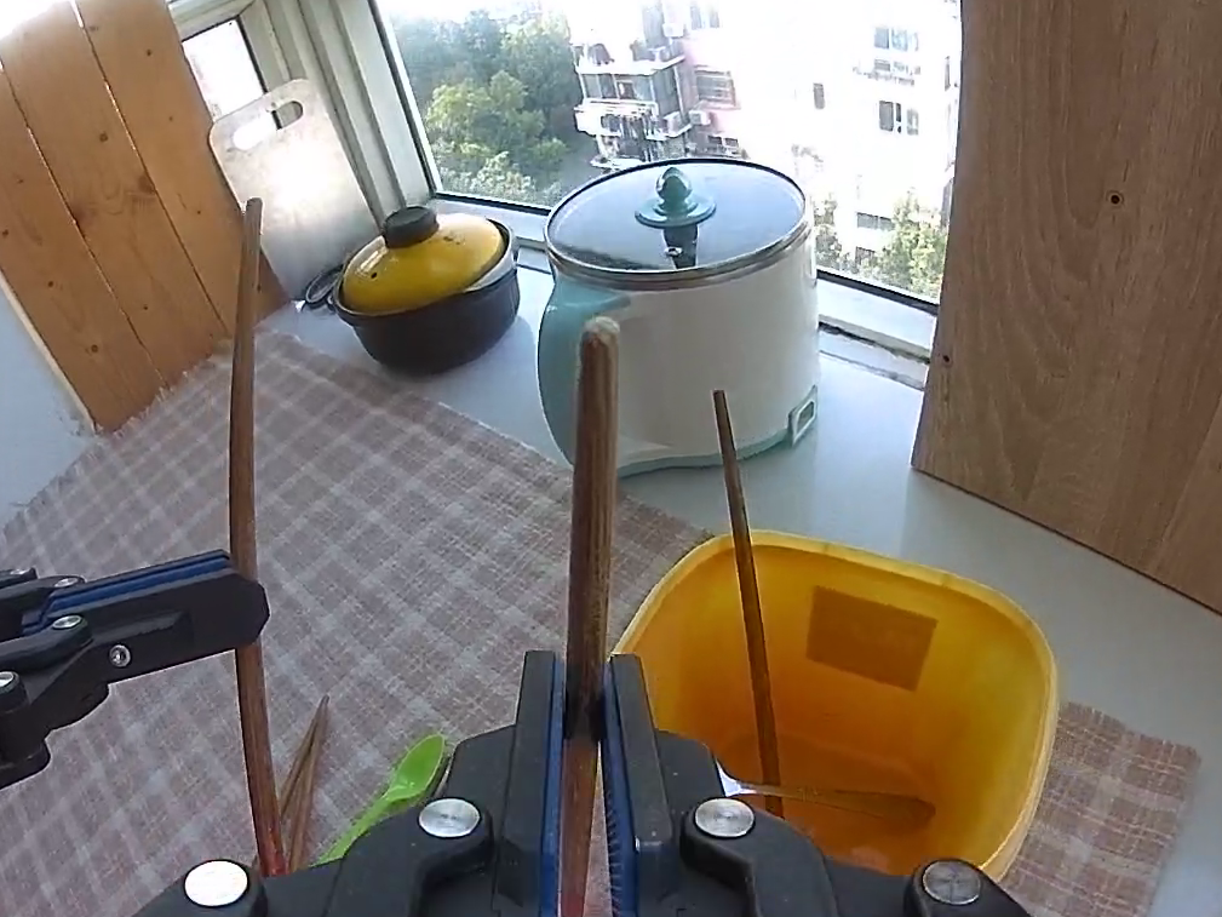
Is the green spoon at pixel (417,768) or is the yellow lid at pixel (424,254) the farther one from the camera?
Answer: yellow lid
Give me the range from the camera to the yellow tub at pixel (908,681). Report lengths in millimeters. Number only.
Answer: 272
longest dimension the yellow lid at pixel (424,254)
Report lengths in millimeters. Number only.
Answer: 147
